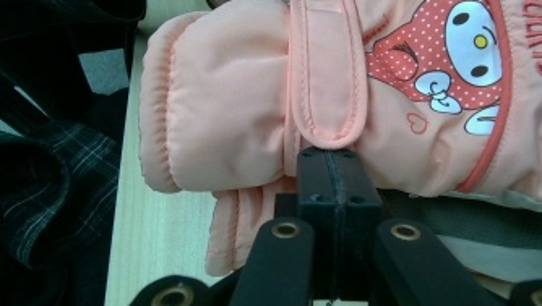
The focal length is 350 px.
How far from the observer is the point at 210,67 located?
4.16 inches

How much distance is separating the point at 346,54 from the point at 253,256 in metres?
0.07

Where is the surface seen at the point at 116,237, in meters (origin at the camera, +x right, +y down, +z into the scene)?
(-0.089, 0.048, 0.208)

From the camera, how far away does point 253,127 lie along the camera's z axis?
0.11 m

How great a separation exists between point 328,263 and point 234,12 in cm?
8.2

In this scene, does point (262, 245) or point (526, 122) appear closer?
point (262, 245)

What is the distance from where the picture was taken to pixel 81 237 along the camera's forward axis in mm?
286

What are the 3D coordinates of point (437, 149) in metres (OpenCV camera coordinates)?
(0.052, -0.001, 0.106)

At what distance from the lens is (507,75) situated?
0.324 ft

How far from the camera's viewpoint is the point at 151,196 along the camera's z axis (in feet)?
0.72

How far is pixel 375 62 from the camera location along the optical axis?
0.382 ft

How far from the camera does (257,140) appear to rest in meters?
0.11

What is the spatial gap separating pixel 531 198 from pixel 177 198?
0.17 metres

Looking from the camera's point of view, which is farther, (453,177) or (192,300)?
(453,177)

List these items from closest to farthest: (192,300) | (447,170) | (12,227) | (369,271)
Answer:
1. (192,300)
2. (369,271)
3. (447,170)
4. (12,227)

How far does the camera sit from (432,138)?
0.10 metres

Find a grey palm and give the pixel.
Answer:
[515, 237]
